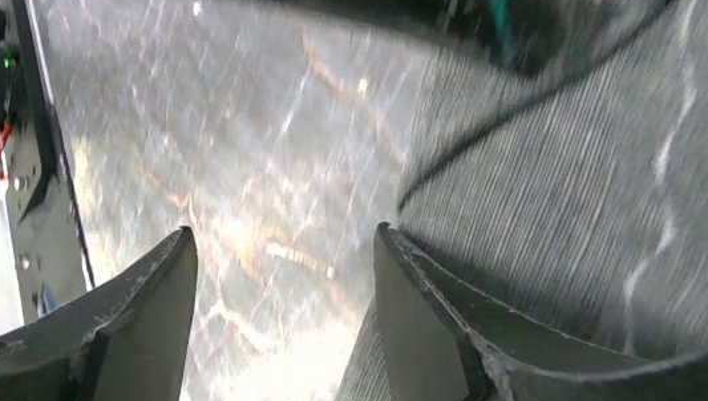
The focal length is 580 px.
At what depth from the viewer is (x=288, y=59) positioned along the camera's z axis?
0.620 feet

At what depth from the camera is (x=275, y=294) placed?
0.19 metres

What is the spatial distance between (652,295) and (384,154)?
7.2 cm

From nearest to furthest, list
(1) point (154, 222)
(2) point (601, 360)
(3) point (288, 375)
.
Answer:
(2) point (601, 360) < (3) point (288, 375) < (1) point (154, 222)

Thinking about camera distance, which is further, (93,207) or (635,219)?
(93,207)

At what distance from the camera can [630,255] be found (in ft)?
0.39

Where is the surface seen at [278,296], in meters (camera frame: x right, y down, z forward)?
(-0.026, 0.032, 0.193)

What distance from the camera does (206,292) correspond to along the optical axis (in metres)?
0.23

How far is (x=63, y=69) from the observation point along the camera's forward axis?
0.35 m

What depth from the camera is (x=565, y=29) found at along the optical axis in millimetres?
123

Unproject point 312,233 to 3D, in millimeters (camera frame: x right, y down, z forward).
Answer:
(-13, 10, 181)

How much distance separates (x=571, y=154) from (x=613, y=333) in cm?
3.7

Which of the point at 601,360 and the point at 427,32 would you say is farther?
the point at 427,32

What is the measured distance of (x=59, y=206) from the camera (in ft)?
1.13

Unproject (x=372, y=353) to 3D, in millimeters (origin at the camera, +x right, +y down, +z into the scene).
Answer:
(5, 43, 163)

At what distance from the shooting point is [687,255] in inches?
4.36

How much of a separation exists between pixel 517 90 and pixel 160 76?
7.01 inches

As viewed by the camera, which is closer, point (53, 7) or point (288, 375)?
point (288, 375)

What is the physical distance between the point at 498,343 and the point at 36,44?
0.42 meters

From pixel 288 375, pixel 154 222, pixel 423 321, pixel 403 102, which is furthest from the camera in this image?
pixel 154 222

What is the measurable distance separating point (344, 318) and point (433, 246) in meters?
0.04

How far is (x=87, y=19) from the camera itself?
1.051 feet

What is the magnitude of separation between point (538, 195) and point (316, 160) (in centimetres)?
7.3
